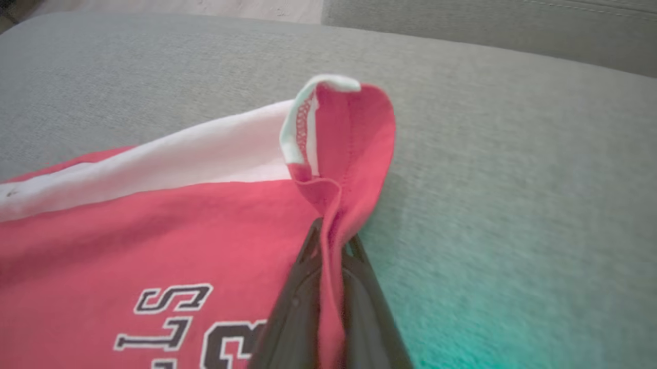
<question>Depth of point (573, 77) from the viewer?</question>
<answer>12.0 cm</answer>
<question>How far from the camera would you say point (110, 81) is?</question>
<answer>17.8 cm</answer>
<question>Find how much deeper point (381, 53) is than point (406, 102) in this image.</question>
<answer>2.3 cm</answer>
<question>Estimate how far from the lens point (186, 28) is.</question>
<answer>19.7 cm</answer>
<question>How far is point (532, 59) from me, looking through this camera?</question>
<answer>12.9 cm</answer>
